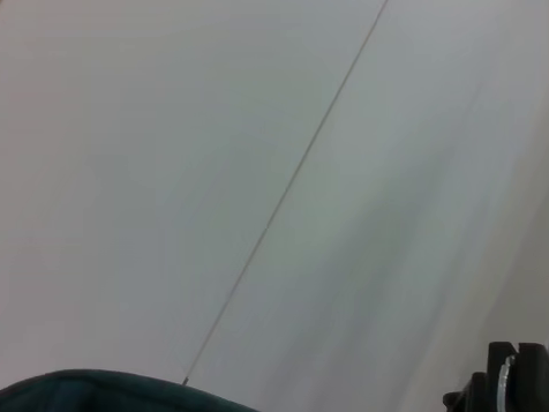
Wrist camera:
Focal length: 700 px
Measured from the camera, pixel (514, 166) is 1367 mm away.
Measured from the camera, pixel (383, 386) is 1198 mm away.
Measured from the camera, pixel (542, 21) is 1190 mm away.
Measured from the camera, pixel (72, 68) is 467 mm away.
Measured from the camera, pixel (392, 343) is 1158 mm away.
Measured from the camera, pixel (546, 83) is 1337 mm away.
